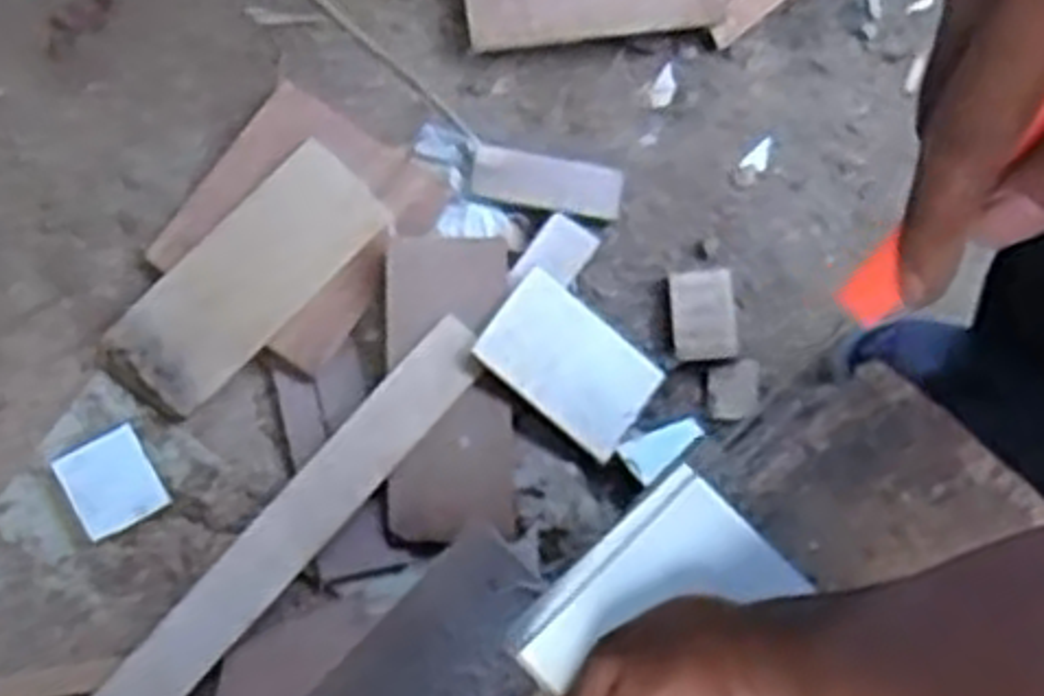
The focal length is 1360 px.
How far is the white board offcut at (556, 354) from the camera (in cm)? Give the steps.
Endpoints: (500, 306), (636, 420)
Real size ≈ 18.0 cm
Size in pixels = √((636 - 500)² + (420 - 306)²) = 177 px
Depth = focal length · real size / size in pixels = 1360 · 18.0 / 177 = 138.3 cm
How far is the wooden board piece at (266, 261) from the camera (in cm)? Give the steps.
Endpoints: (129, 390), (358, 176)
Real size ≈ 32.4 cm
Size in pixels = √((358 - 129)² + (390 - 176)²) = 313 px
Depth = focal length · real size / size in pixels = 1360 · 32.4 / 313 = 140.8 cm
